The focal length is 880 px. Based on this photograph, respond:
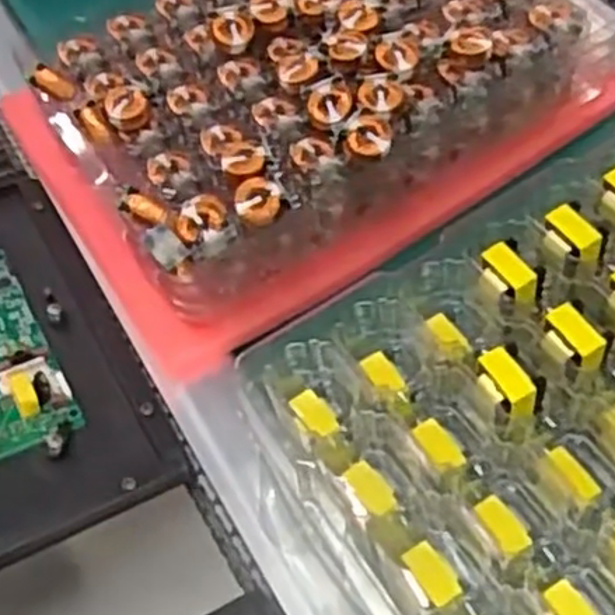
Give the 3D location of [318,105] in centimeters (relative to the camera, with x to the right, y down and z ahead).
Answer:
(0.6, -10.1, 43.3)

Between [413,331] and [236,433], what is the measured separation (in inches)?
4.36

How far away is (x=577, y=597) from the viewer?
338mm

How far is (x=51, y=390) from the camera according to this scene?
438mm

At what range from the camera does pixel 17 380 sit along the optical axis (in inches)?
17.11

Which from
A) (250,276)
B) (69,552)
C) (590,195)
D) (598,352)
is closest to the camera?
(598,352)

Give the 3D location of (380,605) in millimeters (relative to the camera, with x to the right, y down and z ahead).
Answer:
(29, 120, 360)

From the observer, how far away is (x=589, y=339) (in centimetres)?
36.3

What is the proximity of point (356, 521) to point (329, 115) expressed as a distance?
0.194m

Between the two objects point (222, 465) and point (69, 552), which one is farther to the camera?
point (69, 552)

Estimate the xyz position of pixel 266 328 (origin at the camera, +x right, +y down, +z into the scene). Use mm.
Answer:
(-21, 11, 452)

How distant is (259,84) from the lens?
45.4cm

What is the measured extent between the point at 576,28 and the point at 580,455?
0.230 meters

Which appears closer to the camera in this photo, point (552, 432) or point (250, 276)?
point (552, 432)

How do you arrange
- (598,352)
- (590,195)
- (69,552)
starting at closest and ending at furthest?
(598,352) → (590,195) → (69,552)

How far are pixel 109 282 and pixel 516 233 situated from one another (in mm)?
226

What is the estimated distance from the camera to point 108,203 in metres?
0.494

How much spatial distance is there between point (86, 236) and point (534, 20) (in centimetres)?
27.4

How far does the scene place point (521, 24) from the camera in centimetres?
46.7

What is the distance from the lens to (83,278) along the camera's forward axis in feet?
1.606

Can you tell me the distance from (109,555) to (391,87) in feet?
1.004

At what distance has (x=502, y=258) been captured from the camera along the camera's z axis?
15.35 inches

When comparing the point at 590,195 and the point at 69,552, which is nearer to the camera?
the point at 590,195
